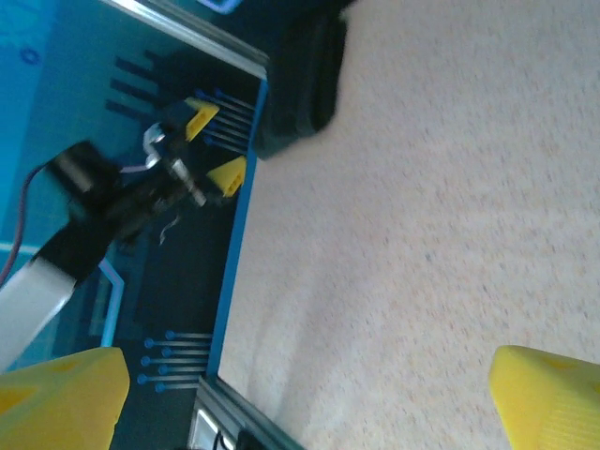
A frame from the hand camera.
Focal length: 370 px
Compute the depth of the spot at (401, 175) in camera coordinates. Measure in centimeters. approximately 46.0 centimeters
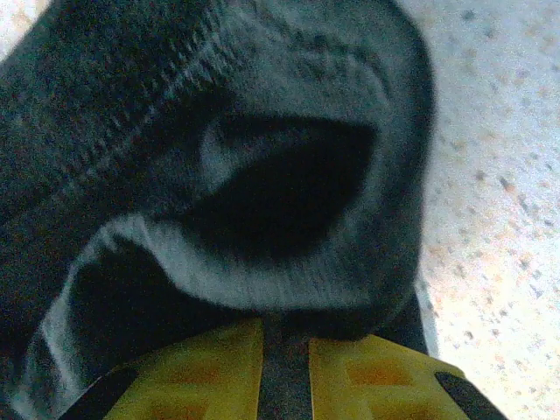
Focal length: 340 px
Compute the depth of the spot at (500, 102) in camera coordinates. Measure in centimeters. approximately 7.5 centimeters
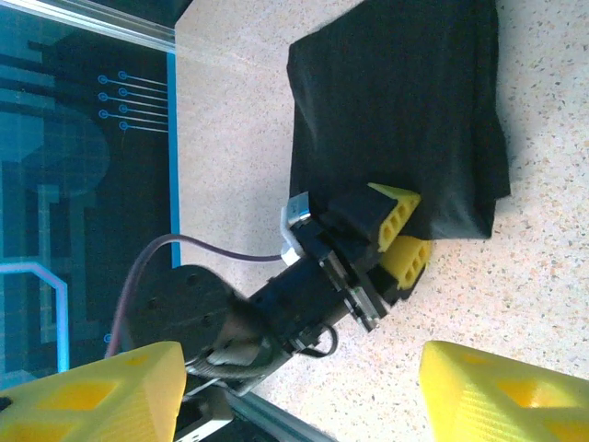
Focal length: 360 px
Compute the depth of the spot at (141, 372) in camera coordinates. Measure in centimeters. approximately 7.2 centimeters
